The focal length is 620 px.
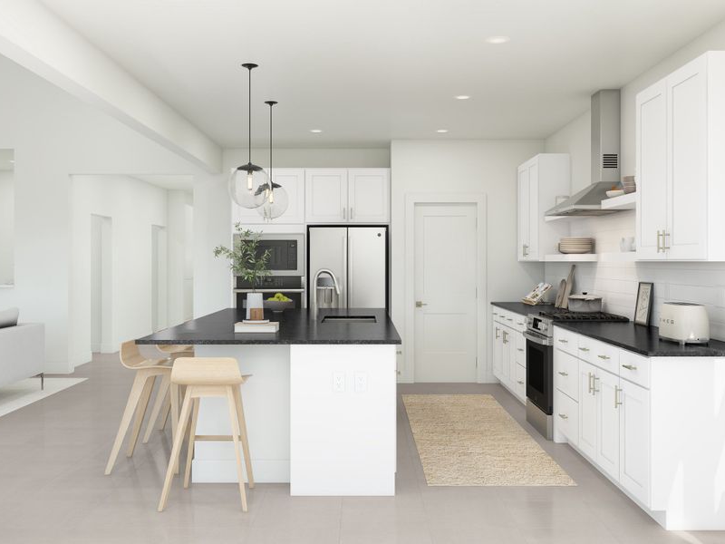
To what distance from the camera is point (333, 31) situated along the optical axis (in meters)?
3.81

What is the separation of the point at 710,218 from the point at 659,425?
3.58 feet

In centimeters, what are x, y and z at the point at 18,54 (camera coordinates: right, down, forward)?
(-181, -114, 326)

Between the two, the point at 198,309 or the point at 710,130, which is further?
the point at 198,309

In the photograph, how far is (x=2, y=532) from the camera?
3124mm

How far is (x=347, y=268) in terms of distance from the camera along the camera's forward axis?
7.01 m

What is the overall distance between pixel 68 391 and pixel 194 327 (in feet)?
10.6

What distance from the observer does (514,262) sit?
708 centimetres

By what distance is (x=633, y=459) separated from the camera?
11.0ft

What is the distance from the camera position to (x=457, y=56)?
4.29m

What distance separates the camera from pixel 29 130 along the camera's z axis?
7665 millimetres

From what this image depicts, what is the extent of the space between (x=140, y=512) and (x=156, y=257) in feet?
28.4

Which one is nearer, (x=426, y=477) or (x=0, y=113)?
(x=426, y=477)

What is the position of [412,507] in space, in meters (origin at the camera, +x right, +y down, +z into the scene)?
(0.28, 1.31, 3.47)

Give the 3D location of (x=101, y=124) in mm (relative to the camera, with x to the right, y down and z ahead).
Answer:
(-3241, -1825, 7697)

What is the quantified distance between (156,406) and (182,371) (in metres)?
1.60

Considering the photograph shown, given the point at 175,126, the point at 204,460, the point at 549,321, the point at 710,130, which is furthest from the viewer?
the point at 175,126

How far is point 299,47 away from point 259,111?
1.75 m

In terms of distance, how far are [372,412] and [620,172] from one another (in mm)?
2892

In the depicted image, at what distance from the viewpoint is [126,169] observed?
25.2 ft

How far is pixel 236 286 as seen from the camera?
707cm

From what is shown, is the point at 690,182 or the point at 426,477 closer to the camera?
the point at 690,182

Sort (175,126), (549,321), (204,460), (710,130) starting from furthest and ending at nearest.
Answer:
(175,126) > (549,321) > (204,460) > (710,130)
